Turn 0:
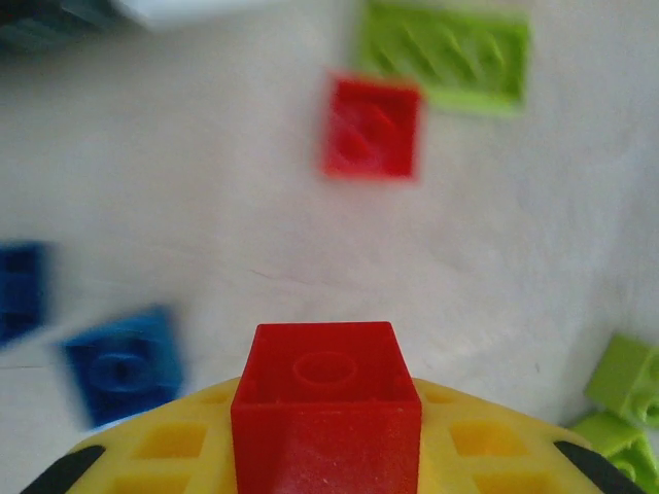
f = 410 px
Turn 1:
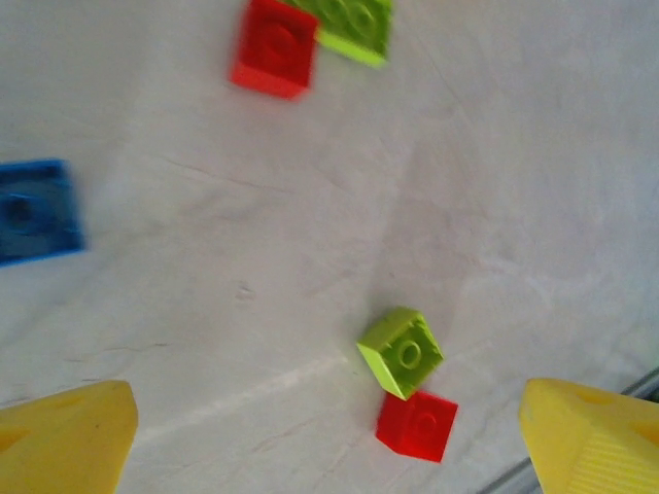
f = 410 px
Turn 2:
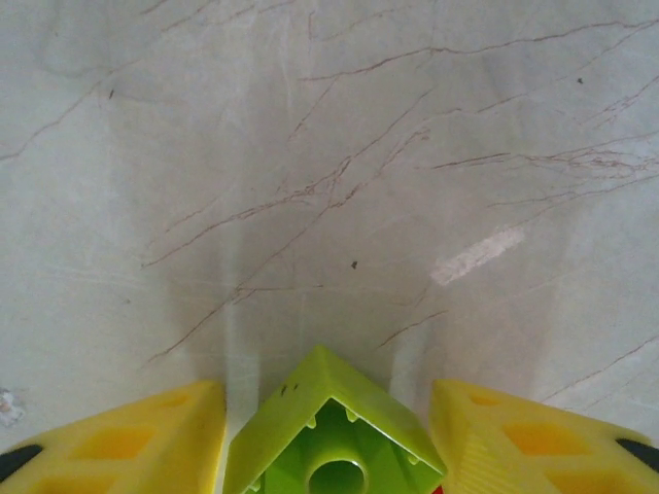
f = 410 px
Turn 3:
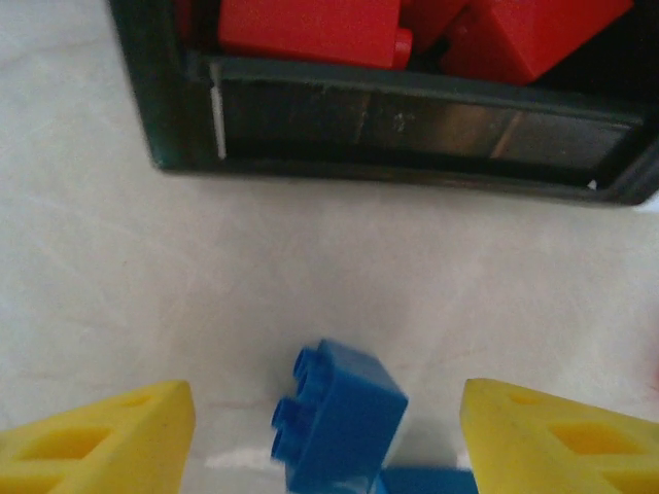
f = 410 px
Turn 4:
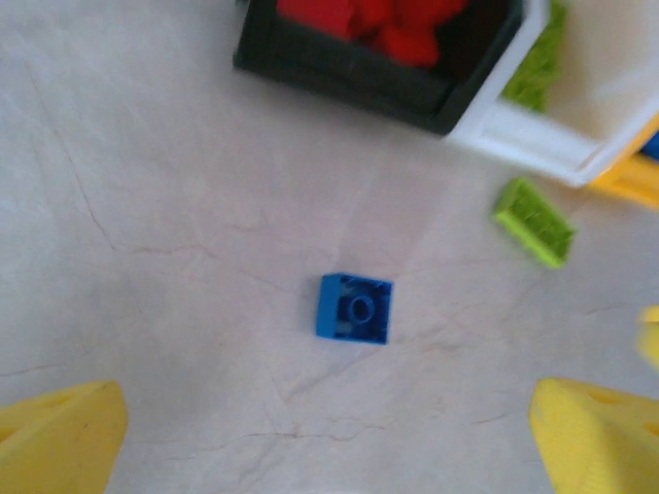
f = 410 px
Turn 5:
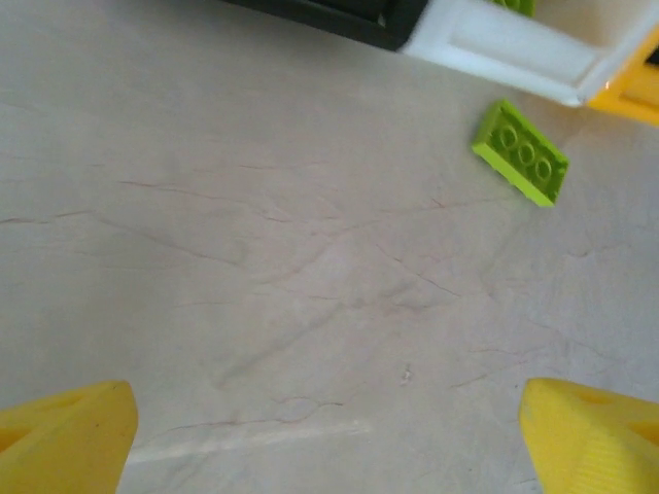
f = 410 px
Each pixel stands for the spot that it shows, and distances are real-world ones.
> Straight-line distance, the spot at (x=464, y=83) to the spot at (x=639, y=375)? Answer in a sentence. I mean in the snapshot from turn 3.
A straight line from the spot at (x=464, y=83) to the spot at (x=639, y=375) would be 12.6 cm long.
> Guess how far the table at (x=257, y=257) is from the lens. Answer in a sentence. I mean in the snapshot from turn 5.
Relative to the camera, the table at (x=257, y=257) sits at a depth of 17.5 cm.
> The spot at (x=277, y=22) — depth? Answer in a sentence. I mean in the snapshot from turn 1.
The range from the camera to the spot at (x=277, y=22) is 16.5 cm.
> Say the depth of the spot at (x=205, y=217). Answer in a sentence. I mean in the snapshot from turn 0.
The range from the camera to the spot at (x=205, y=217) is 15.1 cm.
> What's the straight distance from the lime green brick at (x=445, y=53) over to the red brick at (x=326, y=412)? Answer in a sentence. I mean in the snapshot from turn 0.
distance from the lime green brick at (x=445, y=53) to the red brick at (x=326, y=412) is roughly 13.3 cm
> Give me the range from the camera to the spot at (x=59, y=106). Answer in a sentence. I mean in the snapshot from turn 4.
The distance between the lens and the spot at (x=59, y=106) is 16.9 cm.
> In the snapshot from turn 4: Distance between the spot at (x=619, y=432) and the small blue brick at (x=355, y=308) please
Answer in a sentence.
Taking depth into account, the spot at (x=619, y=432) and the small blue brick at (x=355, y=308) are 13.5 cm apart.
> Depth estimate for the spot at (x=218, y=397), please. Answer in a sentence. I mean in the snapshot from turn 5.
The spot at (x=218, y=397) lies at roughly 16.8 cm from the camera.
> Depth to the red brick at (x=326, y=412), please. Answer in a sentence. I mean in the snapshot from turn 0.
From the lens, the red brick at (x=326, y=412) is about 6.6 cm away.
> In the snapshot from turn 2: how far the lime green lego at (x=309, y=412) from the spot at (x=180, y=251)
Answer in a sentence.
The spot at (x=180, y=251) lies at a distance from the lime green lego at (x=309, y=412) of about 4.2 cm.
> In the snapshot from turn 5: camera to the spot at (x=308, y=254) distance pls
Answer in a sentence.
The image puts the spot at (x=308, y=254) at a depth of 18.5 cm.
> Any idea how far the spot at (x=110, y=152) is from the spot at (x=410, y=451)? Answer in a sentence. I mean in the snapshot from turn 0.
The real-world distance between the spot at (x=110, y=152) and the spot at (x=410, y=451) is approximately 13.8 cm.
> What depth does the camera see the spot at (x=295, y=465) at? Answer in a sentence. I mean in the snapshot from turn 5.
The image puts the spot at (x=295, y=465) at a depth of 18.2 cm.
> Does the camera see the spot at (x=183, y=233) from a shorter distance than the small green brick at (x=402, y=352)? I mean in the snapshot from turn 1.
Yes
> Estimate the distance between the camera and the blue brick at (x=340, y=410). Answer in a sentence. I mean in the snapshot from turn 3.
The distance from the camera to the blue brick at (x=340, y=410) is 9.4 cm.
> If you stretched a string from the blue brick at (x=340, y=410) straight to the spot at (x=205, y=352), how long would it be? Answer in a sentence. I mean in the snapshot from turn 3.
The actual distance between the blue brick at (x=340, y=410) and the spot at (x=205, y=352) is close to 4.7 cm.
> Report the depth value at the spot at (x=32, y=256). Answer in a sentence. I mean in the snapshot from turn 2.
The range from the camera to the spot at (x=32, y=256) is 8.2 cm.
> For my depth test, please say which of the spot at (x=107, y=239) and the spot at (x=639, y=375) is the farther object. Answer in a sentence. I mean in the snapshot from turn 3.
Of the spot at (x=107, y=239) and the spot at (x=639, y=375), the one sitting further away is the spot at (x=639, y=375).
